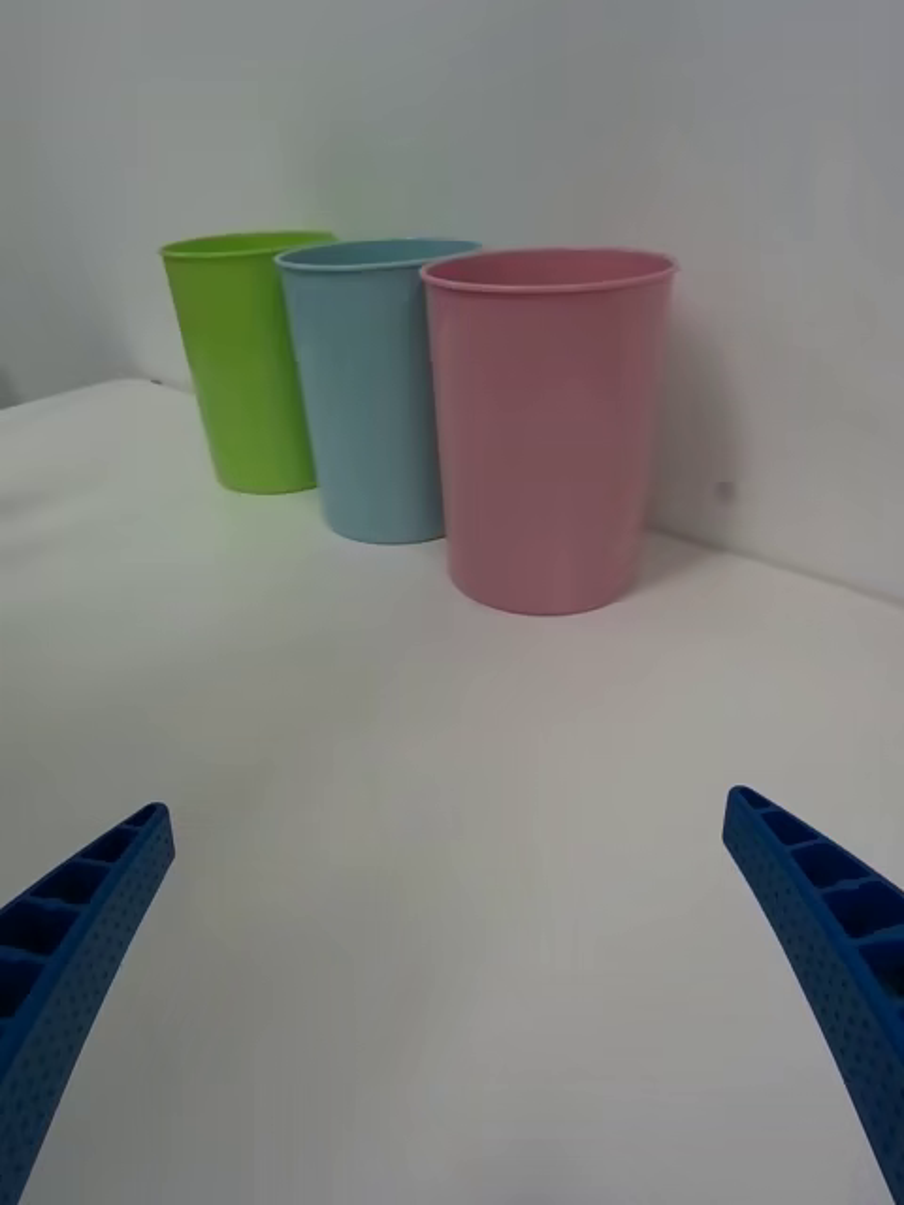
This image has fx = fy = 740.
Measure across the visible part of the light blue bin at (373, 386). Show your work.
Physical span ≈ 26.4 cm
Edge pixels: (378, 241), (378, 543)
Apparent span = 543 - 241 = 302 px
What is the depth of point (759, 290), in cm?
49.7
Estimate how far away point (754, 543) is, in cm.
57.8
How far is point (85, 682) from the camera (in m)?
0.489
